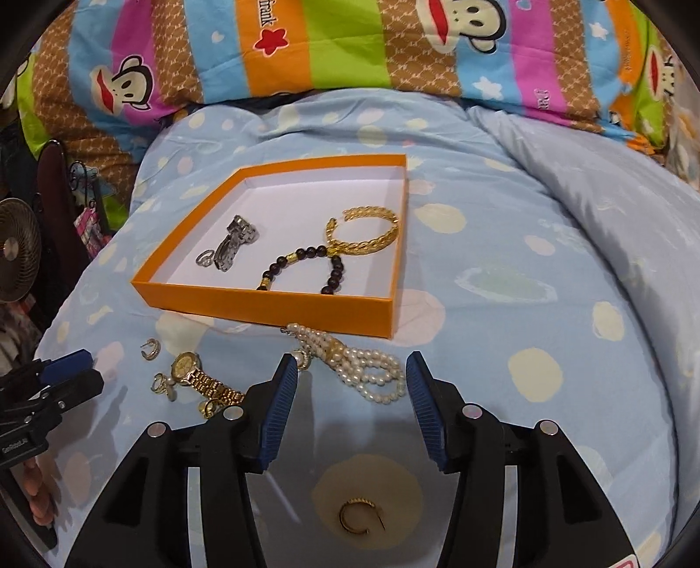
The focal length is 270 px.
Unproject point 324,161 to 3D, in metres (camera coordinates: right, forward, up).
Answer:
(-0.030, 0.276, 0.147)

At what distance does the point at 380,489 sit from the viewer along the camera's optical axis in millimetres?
94

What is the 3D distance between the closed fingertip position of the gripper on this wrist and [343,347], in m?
0.01

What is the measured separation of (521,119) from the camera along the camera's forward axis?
0.37 meters

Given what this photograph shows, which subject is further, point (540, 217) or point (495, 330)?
point (540, 217)

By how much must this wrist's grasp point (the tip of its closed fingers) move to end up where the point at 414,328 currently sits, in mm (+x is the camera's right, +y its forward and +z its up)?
(34, 19, 17)

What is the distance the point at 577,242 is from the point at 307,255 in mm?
242

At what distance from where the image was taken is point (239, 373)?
139mm

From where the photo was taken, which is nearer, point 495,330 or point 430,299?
point 495,330

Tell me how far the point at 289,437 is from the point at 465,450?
84 millimetres

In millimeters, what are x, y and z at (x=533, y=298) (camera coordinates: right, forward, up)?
(120, 150, -3)

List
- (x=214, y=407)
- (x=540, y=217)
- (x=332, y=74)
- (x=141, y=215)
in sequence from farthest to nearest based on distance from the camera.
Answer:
(x=332, y=74)
(x=141, y=215)
(x=540, y=217)
(x=214, y=407)

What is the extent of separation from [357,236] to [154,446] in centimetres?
19.1

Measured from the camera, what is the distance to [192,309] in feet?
0.55

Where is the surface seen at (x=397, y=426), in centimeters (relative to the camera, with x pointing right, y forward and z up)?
(2.1, 11.3, -6.1)

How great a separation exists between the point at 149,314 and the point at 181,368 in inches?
3.09

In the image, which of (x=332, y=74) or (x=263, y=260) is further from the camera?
(x=332, y=74)

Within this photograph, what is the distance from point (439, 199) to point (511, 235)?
3.14 inches

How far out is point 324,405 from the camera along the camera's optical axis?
0.407 feet

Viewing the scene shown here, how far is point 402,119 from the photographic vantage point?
14.46 inches

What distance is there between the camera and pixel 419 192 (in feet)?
0.83

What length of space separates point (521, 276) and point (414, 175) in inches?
6.94

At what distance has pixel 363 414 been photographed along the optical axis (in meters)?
0.12

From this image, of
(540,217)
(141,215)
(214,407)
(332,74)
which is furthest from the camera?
(332,74)

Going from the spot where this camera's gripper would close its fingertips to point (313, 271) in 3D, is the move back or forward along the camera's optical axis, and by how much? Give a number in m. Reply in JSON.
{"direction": "forward", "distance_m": 0.061}

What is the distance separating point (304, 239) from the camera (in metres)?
0.22

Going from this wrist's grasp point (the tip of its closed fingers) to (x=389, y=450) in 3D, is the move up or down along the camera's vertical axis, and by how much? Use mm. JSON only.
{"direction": "down", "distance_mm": 33}
